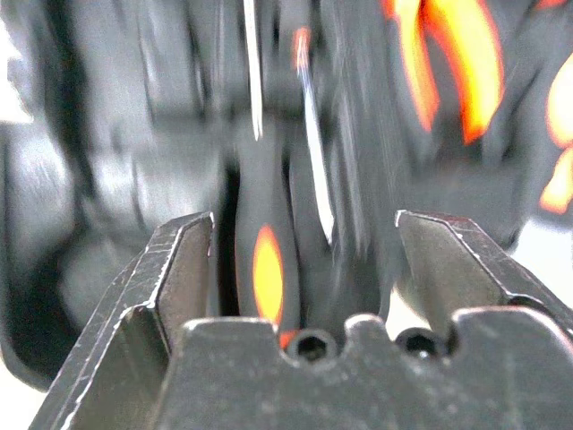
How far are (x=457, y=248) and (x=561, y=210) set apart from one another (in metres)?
0.116

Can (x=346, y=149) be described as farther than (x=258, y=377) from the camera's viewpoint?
Yes

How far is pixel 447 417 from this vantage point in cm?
4.3

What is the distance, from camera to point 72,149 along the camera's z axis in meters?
0.132

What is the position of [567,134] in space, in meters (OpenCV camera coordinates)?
(0.130, -0.036, 0.159)

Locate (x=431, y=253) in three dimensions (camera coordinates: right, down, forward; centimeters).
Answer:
(3.7, 1.0, 8.8)

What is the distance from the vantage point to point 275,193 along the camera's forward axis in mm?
139

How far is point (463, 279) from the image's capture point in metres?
0.073

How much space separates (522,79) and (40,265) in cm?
21.5

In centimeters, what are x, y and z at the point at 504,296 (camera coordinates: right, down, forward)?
(3.9, 1.4, 6.1)

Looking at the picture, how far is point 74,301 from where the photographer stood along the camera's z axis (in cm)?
12.2

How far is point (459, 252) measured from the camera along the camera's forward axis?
0.073m

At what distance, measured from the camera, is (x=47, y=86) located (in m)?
0.136

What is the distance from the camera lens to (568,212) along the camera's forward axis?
0.152m

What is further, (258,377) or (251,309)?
(251,309)

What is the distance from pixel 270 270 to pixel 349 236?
34mm

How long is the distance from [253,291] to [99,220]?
0.062 meters

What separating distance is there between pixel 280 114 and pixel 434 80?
2.92 inches

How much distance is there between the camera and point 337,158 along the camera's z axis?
144mm

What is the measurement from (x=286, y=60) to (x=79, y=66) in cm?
8.4

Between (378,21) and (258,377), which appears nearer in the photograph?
(258,377)
